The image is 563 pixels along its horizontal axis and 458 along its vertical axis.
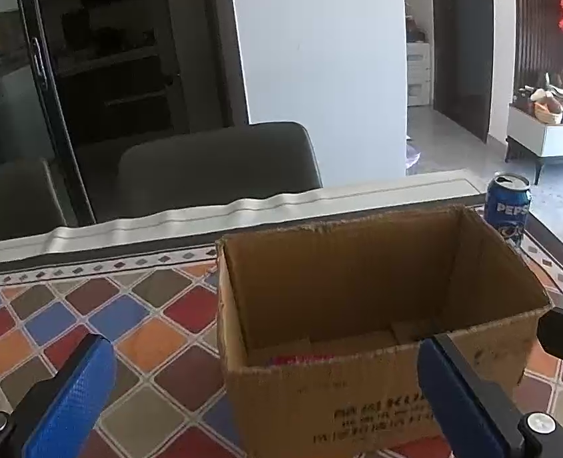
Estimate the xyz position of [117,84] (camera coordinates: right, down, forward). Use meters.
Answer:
(-1.348, -1.193, 3.045)

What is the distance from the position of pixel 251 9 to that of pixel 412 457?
4.230ft

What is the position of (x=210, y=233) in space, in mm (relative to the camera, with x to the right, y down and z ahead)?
(-111, 7, 639)

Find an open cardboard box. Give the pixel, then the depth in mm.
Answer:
[371, 373], 236 mm

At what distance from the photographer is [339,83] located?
1.374 metres

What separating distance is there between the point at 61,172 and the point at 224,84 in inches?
30.09

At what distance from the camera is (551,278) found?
46.0cm

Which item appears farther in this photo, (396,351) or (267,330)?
(267,330)

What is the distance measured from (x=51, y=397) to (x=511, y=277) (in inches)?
12.63

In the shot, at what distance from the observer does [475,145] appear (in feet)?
8.768

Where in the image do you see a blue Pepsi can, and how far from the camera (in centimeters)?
[507, 207], 46.2 centimeters

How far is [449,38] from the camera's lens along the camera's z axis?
3066 millimetres

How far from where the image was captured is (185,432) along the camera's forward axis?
34.4 cm

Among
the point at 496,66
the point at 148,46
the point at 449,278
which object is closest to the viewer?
the point at 449,278

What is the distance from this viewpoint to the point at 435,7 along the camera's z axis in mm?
2937

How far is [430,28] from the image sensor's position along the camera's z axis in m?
3.091

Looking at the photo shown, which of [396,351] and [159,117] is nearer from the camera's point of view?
[396,351]

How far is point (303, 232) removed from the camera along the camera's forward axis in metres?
0.346

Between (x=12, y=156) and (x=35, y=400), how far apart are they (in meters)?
1.795
